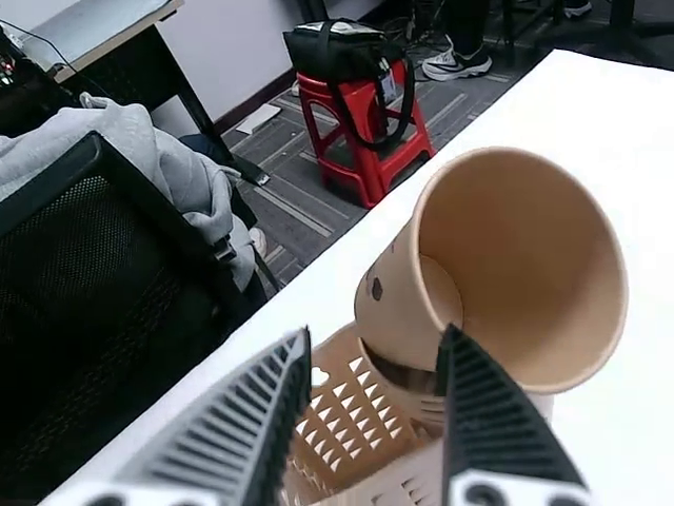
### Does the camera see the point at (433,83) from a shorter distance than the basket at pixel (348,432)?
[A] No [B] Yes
[A]

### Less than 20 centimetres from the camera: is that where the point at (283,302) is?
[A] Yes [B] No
[B]

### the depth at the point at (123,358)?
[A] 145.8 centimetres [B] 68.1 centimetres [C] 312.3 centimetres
[B]

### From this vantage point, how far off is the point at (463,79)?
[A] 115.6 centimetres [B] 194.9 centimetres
[B]

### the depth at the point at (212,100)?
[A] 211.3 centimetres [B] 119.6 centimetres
[A]

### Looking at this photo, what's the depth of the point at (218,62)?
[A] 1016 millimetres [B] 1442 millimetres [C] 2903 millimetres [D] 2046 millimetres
[D]

